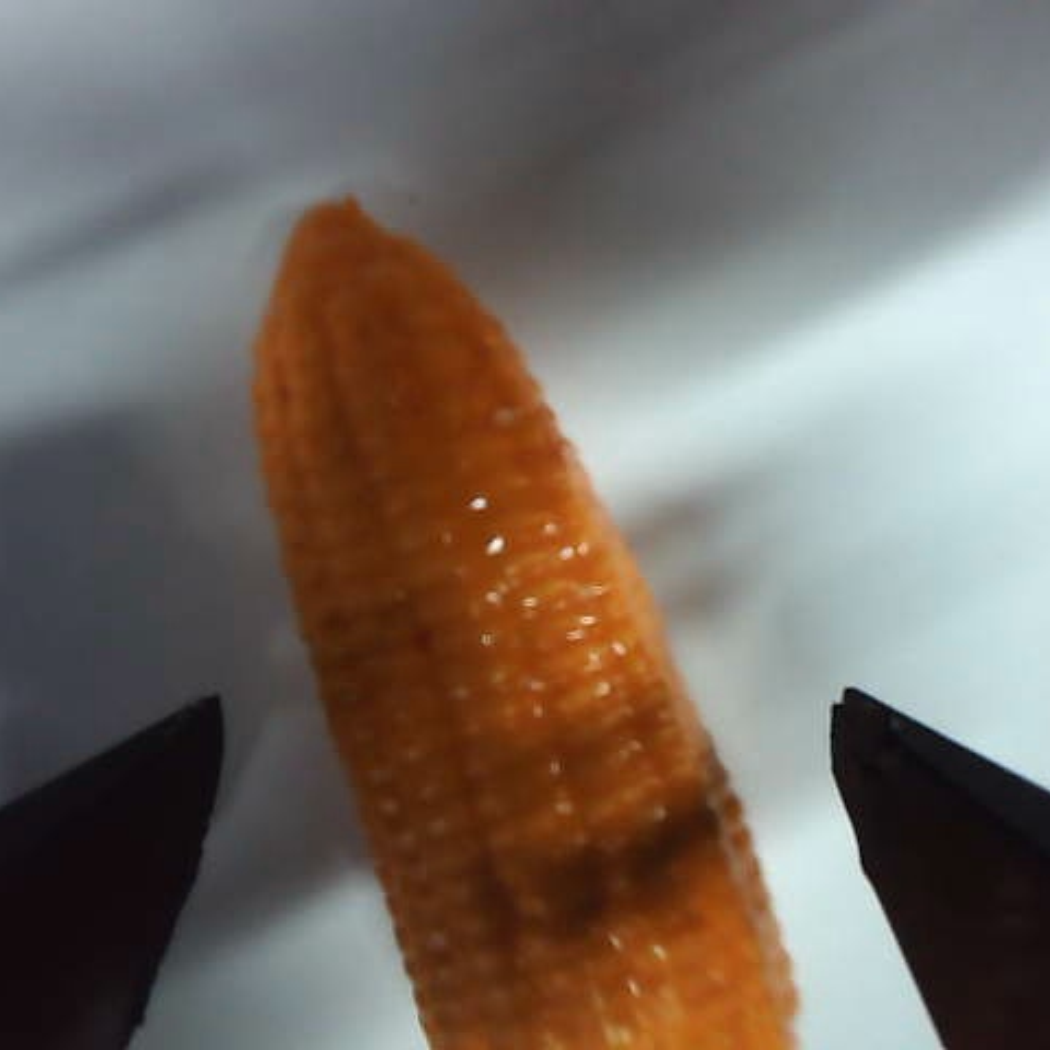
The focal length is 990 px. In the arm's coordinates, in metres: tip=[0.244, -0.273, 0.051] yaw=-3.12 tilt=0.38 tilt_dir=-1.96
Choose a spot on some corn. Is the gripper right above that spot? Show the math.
Corn: at (504, 725)
Spot straight below the gripper: (530, 727)
Gap right in the image ≈ -0.005 m
Gap up in the image ≈ 0.003 m
Image right, in the arm's axes = (cos(yaw), sin(yaw)) = (cos(-3.12), sin(-3.12)) = (-1.000, -0.022)
Image up, in the arm's axes = (-sin(yaw), cos(yaw)) = (0.022, -1.000)
Move = gap right * image right + gap up * image up = -0.005 * (-1.000, -0.022) + 0.003 * (0.022, -1.000) = (0.005, -0.003) m
New position = tip + move = (0.244, -0.273) + (0.005, -0.003) = (0.249, -0.276) m
Length of the move = sqrt(0.005^2 + (-0.003)^2) = 0.006 m
Lined up (within 0.02 m)? 0.006 < 0.02, so yes
